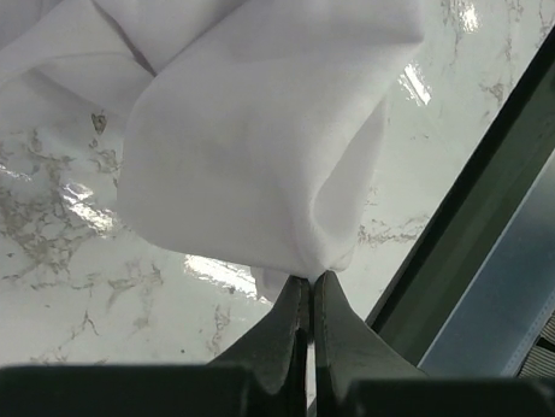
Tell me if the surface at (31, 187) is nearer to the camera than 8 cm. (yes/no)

no

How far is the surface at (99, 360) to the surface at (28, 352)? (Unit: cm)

3.6 cm

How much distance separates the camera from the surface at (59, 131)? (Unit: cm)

19.2 cm

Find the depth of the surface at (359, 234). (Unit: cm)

34.6 cm

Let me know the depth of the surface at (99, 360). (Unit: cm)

24.7 cm

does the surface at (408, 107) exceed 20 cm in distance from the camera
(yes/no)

yes

